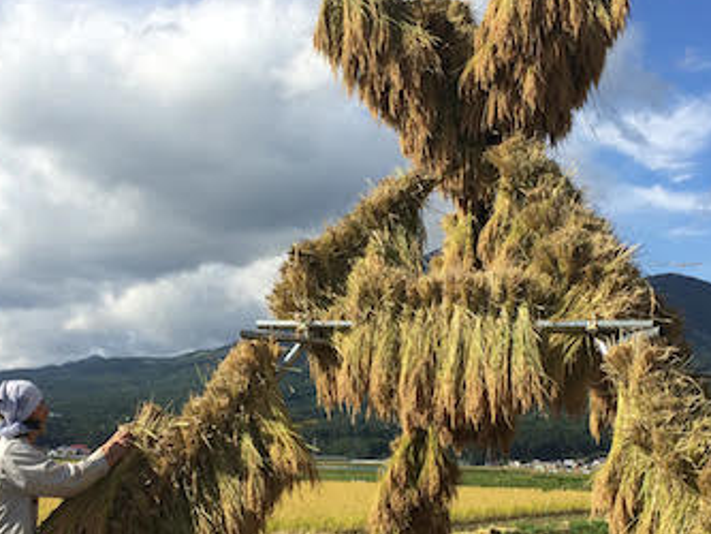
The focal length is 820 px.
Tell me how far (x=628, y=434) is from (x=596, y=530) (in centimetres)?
2256

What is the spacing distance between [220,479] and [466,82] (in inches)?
135

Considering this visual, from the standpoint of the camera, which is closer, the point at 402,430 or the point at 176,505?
the point at 176,505

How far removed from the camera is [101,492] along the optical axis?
4413 mm

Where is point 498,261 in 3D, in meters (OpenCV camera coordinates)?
(0.92, -0.03, 5.22)

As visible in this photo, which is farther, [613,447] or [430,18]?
[430,18]

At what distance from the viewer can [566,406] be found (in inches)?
194

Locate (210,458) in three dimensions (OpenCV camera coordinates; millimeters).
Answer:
(-818, 1079, 4567)

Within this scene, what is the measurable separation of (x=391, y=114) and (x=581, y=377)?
2606 mm

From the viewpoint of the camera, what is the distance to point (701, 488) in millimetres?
3685

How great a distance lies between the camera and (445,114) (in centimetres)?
628

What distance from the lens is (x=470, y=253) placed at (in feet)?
19.1

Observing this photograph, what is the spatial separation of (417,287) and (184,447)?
1655mm

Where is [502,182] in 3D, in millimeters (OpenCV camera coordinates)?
(996, -562, 5561)

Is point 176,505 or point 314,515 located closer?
point 176,505

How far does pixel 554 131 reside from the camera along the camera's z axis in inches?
239

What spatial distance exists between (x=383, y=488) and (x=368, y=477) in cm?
4558

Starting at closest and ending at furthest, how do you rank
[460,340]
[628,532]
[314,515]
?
[628,532] < [460,340] < [314,515]

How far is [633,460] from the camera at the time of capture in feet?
13.2

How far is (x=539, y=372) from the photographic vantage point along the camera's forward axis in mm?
4471

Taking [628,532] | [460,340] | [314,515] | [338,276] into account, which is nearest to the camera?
[628,532]

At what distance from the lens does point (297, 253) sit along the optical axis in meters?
5.58

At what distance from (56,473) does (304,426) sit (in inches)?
56.3
